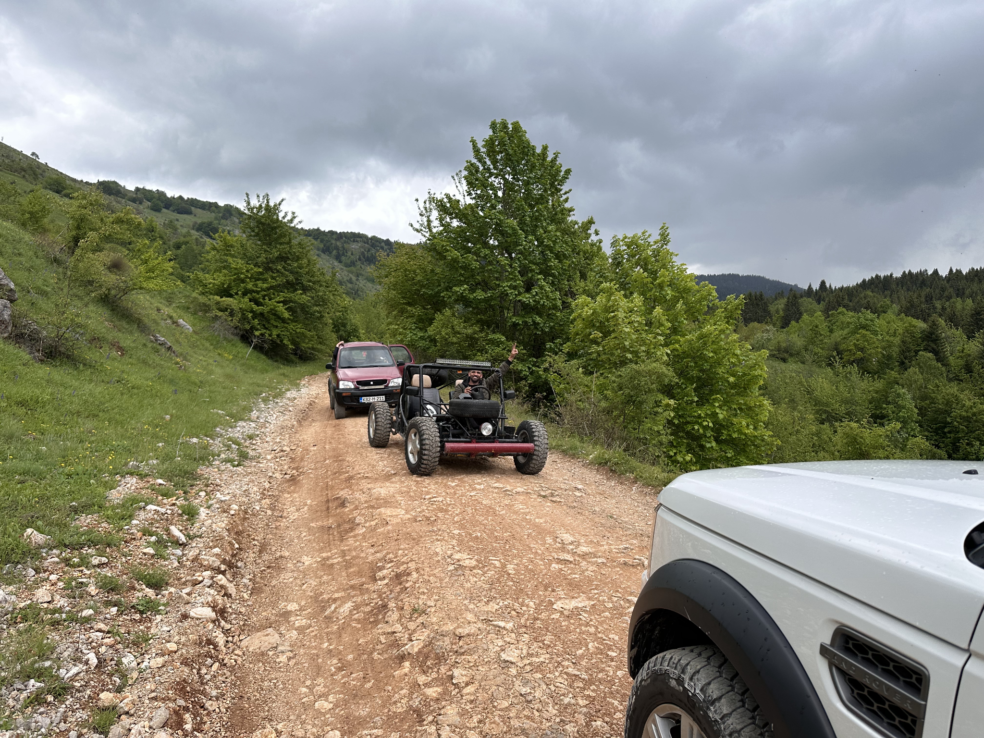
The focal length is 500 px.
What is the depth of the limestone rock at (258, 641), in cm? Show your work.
Edges: (243, 648), (279, 634)
Actual span ≈ 27.0 cm
Span in the image = √((279 - 243)² + (648 - 634)²) = 39 px
Depth = focal length × actual span / span in the image = 500 × 27.0 / 39 = 346.2 cm
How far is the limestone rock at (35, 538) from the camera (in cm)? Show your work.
Edges: (24, 532), (50, 543)
Actual span ≈ 22.8 cm
Span in the image = √((50 - 24)² + (543 - 532)²) = 28 px
Depth = focal length × actual span / span in the image = 500 × 22.8 / 28 = 407.1 cm
